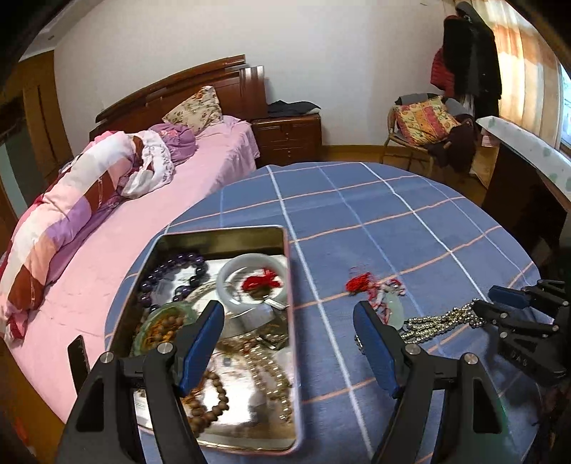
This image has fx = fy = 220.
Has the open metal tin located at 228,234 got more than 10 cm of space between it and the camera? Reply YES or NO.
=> YES.
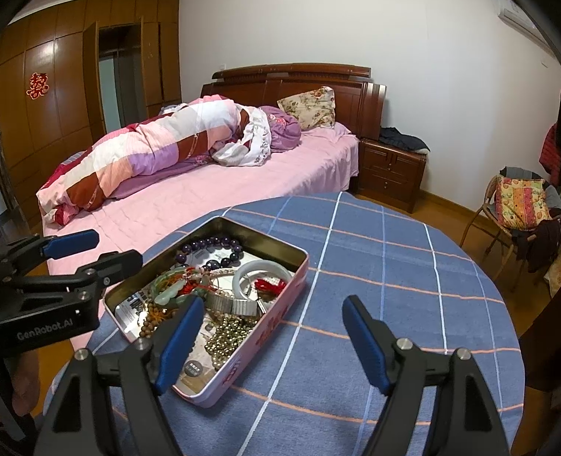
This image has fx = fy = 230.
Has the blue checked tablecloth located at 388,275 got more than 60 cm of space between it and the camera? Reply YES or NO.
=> NO.
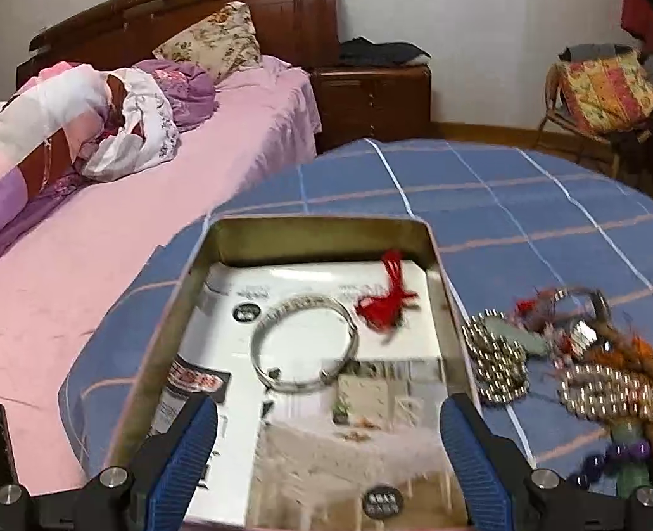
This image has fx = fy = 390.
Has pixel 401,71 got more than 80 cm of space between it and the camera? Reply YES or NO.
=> YES.
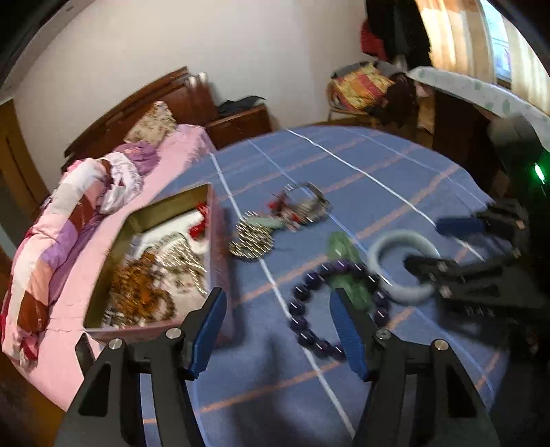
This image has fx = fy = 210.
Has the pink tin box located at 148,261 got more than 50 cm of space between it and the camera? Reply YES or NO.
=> NO.
